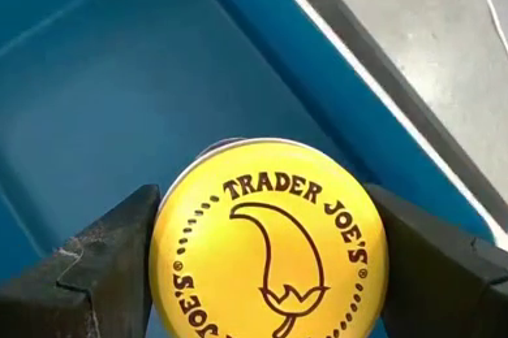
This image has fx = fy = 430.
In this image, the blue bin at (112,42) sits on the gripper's left.
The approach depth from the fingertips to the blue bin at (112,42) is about 16.4 centimeters.
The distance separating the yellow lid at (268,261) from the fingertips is 3.0 centimeters.
